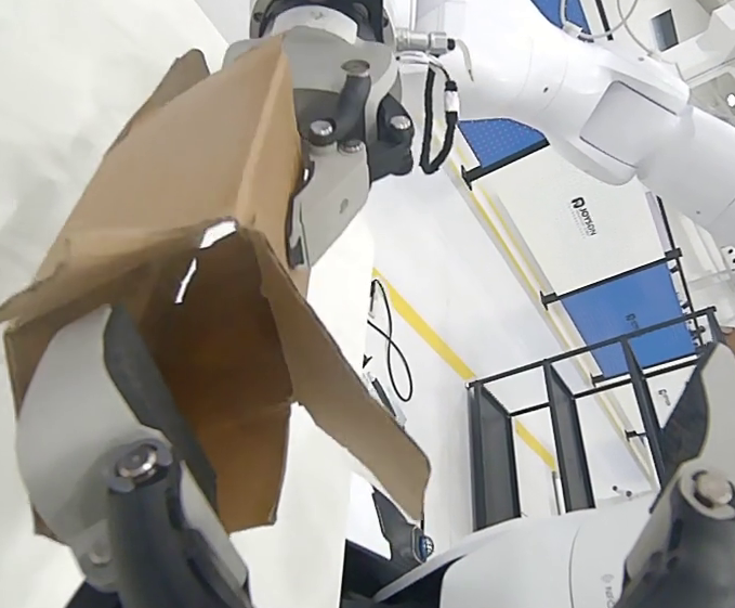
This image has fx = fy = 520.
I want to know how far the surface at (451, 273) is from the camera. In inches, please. 103.0 in
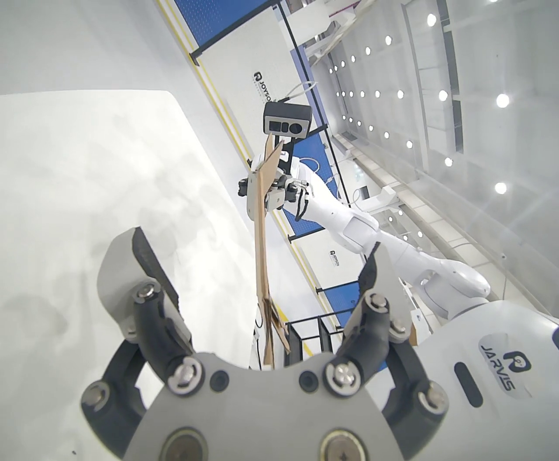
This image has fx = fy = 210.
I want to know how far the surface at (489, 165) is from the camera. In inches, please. 122.3 in
